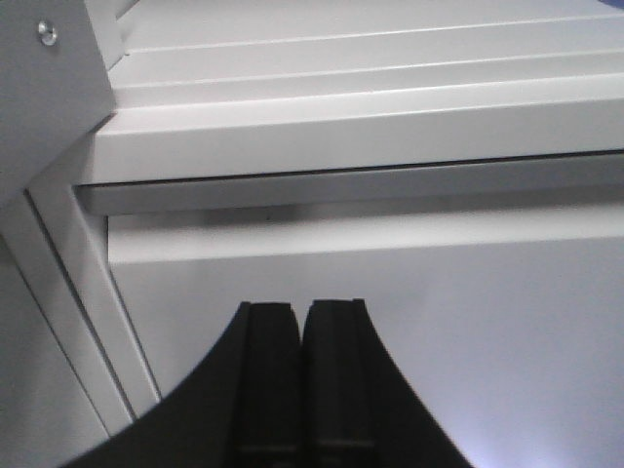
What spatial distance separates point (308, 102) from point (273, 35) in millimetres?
91

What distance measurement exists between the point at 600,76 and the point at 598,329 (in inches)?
5.11

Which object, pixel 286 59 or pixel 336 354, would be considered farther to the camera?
pixel 286 59

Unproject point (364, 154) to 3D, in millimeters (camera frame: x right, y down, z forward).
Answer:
(26, -24, 197)

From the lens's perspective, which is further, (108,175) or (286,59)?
(286,59)

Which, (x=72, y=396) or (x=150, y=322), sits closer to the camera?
(x=150, y=322)

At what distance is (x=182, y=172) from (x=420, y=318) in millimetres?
141

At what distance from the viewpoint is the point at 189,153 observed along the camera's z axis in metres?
0.20

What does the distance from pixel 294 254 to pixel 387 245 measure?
0.143ft

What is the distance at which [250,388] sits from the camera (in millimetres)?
86

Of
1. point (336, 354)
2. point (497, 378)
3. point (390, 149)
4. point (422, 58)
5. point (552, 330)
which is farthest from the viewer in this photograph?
point (497, 378)

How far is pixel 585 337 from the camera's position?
25.6 cm

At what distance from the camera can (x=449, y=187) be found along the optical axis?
0.686ft

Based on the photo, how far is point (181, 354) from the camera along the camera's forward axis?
0.884 feet

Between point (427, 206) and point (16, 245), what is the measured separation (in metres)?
0.19

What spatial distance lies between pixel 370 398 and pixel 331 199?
0.13m

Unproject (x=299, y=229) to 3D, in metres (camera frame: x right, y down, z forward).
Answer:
(-0.001, 0.008, 0.228)

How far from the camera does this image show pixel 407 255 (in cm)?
22.7

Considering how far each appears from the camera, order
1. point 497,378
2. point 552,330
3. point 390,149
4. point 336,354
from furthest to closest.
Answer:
point 497,378
point 552,330
point 390,149
point 336,354

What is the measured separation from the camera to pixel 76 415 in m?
0.30

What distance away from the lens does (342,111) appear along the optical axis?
0.643 feet

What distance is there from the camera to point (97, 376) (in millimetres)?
282

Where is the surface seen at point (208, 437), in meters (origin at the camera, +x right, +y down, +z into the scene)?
(-0.013, 0.032, 0.068)
